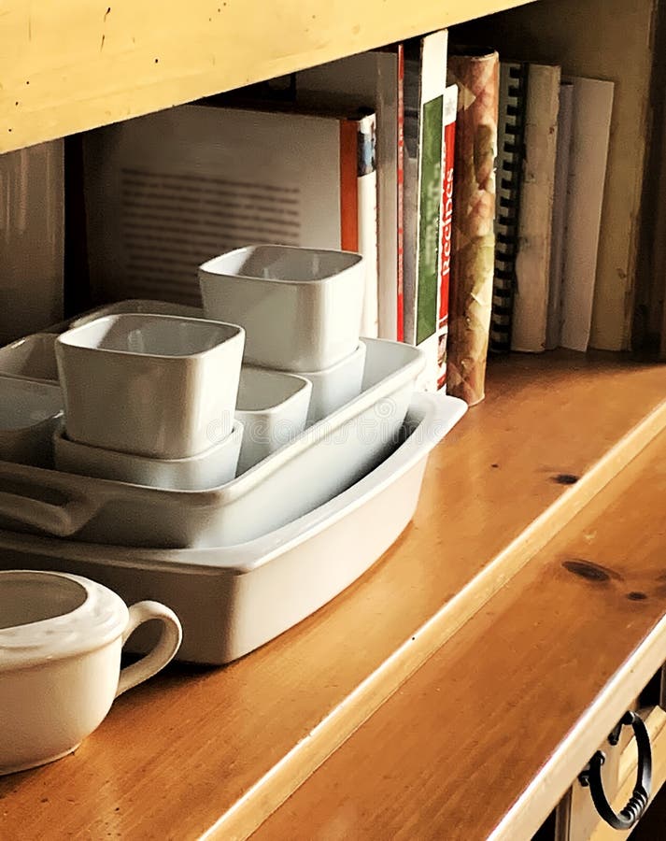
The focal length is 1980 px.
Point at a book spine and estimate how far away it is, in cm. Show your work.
Position in the image: (424, 198)
Edge pixels: (421, 389), (427, 35)
Span in the image = sqrt((427 - 421)^2 + (389 - 35)^2) = 354 px
Actual span: about 22.8 cm
Distance from the camera = focal length * actual span / span in the image = 1980 * 22.8 / 354 = 127.5 cm
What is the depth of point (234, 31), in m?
0.889
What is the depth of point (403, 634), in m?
1.088
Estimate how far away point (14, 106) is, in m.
0.803
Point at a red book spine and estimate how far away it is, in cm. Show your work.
Position in the image: (446, 235)
Edge pixels: (440, 386), (448, 89)
Span in the image = sqrt((448 - 440)^2 + (386 - 89)^2) = 297 px
Actual span: about 19.9 cm
Distance from the camera = focal length * actual span / span in the image = 1980 * 19.9 / 297 = 132.7 cm
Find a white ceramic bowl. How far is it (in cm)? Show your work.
Position in the image: (148, 467)
Edge pixels: (55, 462), (236, 465)
Span in the image = sqrt((236 - 55)^2 + (465 - 462)^2) = 181 px
Actual span: about 9.3 cm
Distance from the camera = focal length * actual span / span in the image = 1980 * 9.3 / 181 = 101.7 cm
